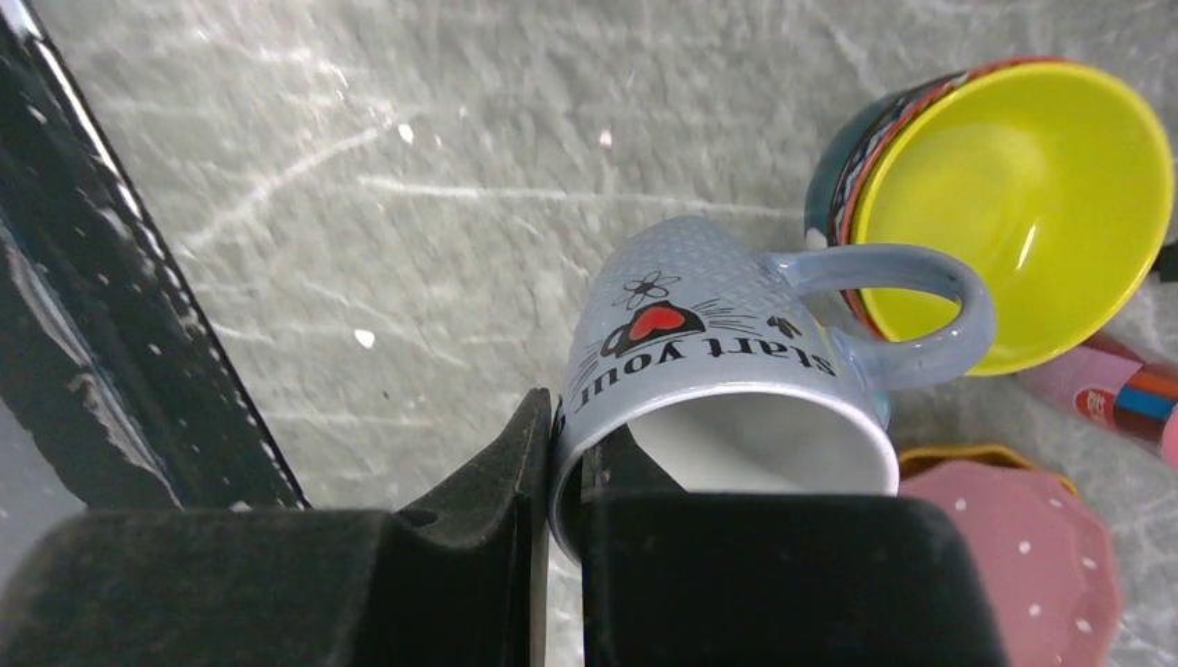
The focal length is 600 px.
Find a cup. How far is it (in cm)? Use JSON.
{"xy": [738, 388], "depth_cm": 10.0}
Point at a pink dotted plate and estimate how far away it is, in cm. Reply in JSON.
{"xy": [1037, 535], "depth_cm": 34.1}
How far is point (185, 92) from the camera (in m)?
0.277
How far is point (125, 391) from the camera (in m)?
0.317
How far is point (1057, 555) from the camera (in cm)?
34.4
